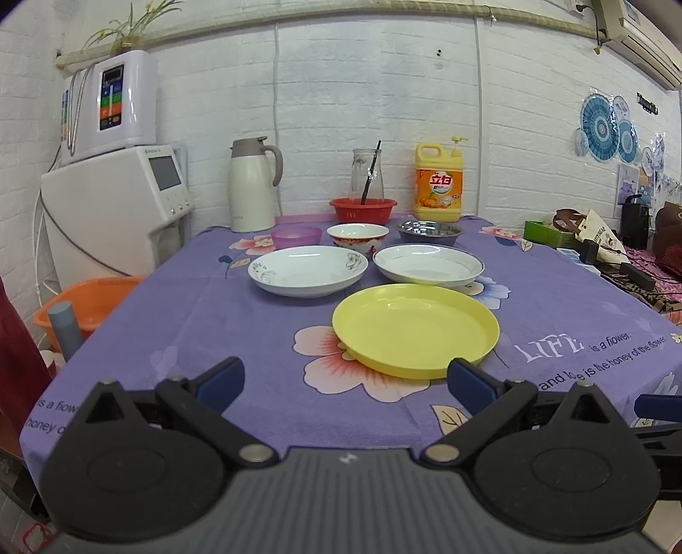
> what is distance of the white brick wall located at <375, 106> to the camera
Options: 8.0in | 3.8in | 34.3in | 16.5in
34.3in
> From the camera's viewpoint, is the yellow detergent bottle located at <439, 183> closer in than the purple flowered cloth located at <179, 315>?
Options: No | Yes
No
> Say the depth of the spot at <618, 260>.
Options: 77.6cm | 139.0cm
77.6cm
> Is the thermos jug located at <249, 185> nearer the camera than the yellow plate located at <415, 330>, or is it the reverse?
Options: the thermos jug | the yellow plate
the yellow plate
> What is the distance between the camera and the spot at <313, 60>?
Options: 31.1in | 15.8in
31.1in
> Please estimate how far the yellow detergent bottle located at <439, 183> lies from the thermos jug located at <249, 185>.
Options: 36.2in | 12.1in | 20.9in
20.9in
